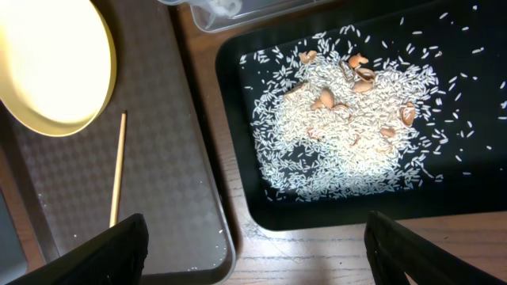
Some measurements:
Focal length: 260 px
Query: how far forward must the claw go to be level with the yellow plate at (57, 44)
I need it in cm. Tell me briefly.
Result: That'd be 26.1 centimeters.
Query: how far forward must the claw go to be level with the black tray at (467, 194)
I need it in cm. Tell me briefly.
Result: That'd be 11.9 centimeters.
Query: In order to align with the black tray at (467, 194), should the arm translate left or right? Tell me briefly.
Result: The black tray at (467, 194)? right.
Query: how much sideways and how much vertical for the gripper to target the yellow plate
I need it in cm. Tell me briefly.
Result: Roughly 24.0 centimeters to the left and 4.9 centimeters up.
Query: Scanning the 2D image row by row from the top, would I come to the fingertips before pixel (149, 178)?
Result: No.
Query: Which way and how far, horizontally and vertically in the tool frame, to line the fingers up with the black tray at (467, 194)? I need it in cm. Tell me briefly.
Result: You'd move 19.5 centimeters to the right and 6.8 centimeters down.
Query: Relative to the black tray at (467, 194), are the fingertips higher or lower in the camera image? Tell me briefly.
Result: The fingertips are lower in the camera image.
